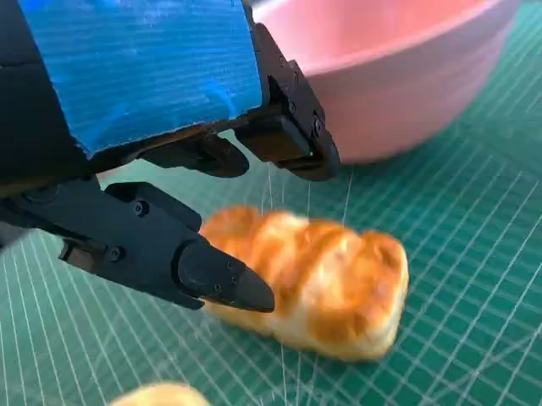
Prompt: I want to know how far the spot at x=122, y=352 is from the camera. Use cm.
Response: 19.0

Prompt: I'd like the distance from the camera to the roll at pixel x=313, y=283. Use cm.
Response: 13.8

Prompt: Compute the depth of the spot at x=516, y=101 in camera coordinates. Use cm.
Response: 23.3

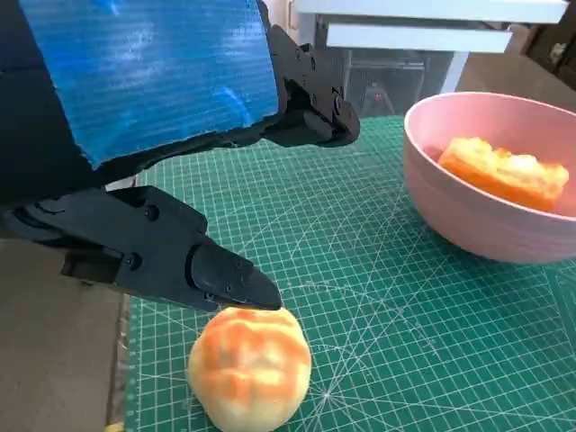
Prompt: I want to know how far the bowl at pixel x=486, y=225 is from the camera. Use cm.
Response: 24.8

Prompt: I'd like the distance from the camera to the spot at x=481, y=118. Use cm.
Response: 35.6

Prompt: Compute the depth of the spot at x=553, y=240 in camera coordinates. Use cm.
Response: 23.3

